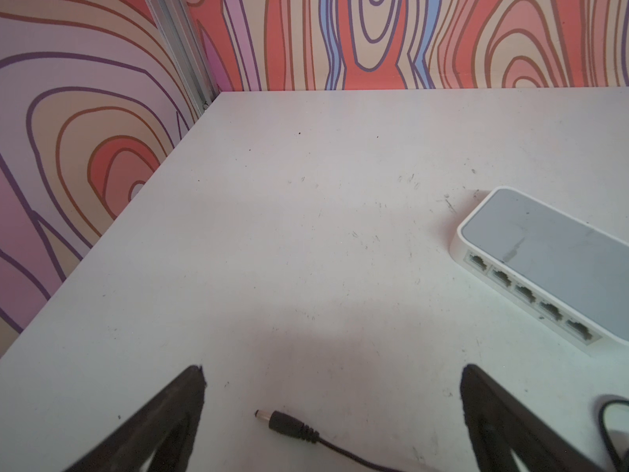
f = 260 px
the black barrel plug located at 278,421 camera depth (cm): 14.5
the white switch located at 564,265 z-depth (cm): 15.2
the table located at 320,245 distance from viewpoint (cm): 21.5
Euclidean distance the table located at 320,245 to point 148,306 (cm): 13.4
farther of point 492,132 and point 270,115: point 270,115
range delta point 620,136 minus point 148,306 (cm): 3.9
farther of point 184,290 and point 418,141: point 418,141
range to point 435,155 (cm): 26.4
